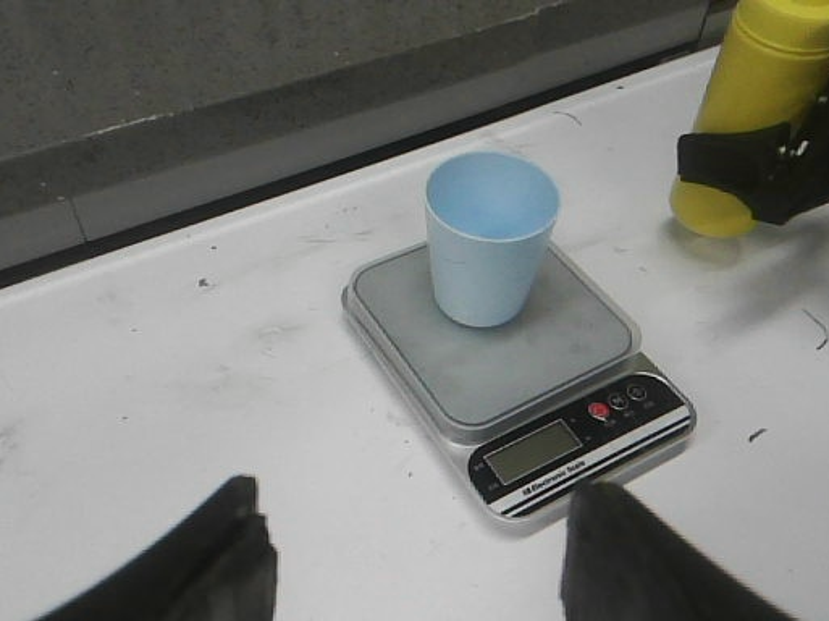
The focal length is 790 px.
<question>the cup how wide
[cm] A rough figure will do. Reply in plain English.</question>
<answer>A gripper closing on the cup needs an opening of about 6 cm.</answer>
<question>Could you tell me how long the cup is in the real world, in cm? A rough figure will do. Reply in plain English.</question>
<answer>Physically, the cup is about 10 cm in length.</answer>
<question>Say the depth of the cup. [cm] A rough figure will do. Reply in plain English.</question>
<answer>The camera depth at the cup is 47 cm.</answer>
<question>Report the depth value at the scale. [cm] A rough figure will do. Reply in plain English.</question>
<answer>The z-distance from the camera to the scale is 45 cm.</answer>
